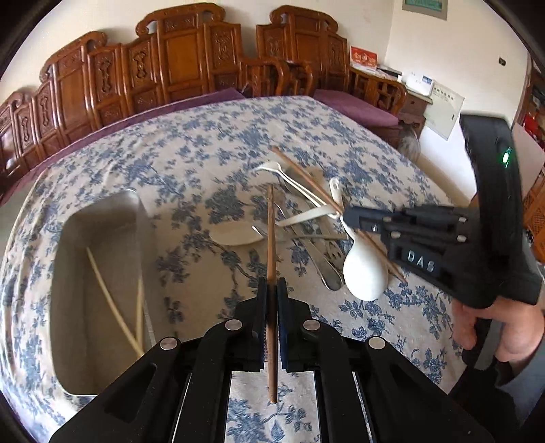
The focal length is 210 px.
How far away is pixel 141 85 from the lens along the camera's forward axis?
2.561 ft

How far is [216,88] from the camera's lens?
987 mm

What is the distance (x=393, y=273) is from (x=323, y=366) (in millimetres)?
201

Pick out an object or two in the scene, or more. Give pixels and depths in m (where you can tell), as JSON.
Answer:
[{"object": "large white spoon", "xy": [362, 272], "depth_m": 0.191}, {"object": "grey tray", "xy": [99, 224], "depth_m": 0.204}, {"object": "brown chopstick", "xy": [270, 232]}]

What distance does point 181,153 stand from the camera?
34.6 cm

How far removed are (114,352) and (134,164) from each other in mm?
332

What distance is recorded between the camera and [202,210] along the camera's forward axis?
0.847 ft

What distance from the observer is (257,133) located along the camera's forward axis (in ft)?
1.322

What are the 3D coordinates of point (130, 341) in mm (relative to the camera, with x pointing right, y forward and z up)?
(-135, 147, -105)

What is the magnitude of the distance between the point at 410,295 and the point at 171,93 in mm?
1323

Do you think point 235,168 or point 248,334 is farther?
point 235,168

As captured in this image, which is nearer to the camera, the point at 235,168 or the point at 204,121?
the point at 235,168

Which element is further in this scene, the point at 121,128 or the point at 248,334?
the point at 121,128

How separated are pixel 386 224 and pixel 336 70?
1.594 metres

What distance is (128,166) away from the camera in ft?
1.063

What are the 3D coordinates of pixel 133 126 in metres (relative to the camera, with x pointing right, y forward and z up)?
(-0.405, 0.456, 0.309)

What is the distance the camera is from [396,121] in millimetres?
918

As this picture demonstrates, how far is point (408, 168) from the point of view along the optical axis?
37.4 cm
